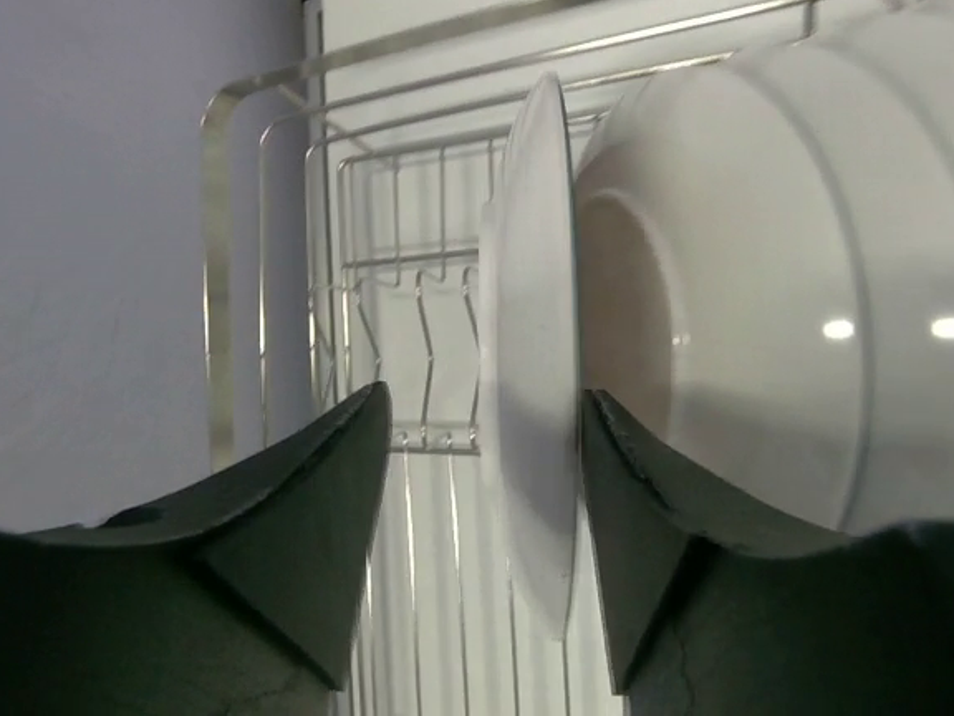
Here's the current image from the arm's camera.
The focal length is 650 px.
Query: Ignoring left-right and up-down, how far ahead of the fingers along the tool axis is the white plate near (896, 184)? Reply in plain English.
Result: Ignoring sideways offset, the white plate near (896, 184) is ahead of the fingertips along the approach axis by 0.043 metres.
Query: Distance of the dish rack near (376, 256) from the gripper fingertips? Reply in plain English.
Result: The straight-line distance between the gripper tips and the dish rack near (376, 256) is 0.272 metres.
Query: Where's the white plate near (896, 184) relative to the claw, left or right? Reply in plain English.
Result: Measured against the claw, the white plate near (896, 184) lies right.
